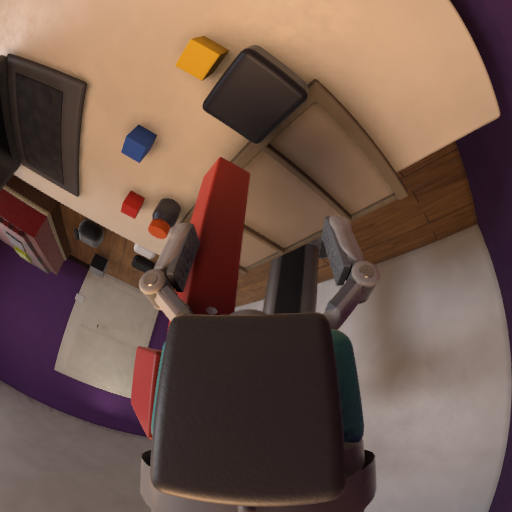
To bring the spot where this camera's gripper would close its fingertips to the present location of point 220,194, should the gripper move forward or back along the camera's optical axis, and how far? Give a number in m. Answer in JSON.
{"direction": "forward", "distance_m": 0.028}

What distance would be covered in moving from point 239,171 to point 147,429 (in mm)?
173

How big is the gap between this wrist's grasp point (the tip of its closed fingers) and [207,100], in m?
0.258

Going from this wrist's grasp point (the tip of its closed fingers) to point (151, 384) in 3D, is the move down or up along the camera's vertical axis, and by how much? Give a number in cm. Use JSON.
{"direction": "down", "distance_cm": 6.6}

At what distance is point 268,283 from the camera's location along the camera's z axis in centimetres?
128.1

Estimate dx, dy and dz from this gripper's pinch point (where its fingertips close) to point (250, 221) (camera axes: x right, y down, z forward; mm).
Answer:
(-15, -72, 447)

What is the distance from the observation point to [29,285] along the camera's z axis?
2.593 m

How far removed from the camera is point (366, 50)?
0.651 ft

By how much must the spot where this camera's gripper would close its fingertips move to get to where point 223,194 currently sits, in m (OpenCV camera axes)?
(-0.023, -0.027, 0.030)

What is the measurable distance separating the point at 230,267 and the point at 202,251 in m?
0.020

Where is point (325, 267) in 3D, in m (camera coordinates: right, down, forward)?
(0.674, 0.112, 2.123)

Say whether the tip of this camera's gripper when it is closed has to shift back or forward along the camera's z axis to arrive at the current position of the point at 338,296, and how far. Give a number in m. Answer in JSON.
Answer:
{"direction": "back", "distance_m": 0.039}

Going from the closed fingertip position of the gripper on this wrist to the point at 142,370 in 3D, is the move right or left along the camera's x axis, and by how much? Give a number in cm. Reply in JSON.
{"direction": "left", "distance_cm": 5.7}

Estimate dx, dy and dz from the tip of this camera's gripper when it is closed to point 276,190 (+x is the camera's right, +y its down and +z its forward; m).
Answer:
(0.042, -0.124, 0.343)

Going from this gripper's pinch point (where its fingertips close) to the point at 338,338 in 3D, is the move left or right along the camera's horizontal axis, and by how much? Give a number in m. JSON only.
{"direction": "right", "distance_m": 0.022}

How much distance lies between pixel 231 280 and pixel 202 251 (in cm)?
2.4

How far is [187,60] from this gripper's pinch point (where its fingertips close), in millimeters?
290

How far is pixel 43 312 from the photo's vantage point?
8.718 feet

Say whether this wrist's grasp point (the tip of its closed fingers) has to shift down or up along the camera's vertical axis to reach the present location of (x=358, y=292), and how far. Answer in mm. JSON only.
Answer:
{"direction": "down", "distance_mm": 29}

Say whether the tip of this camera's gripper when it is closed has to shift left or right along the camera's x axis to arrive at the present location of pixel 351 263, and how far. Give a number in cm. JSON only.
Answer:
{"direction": "right", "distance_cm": 4.1}
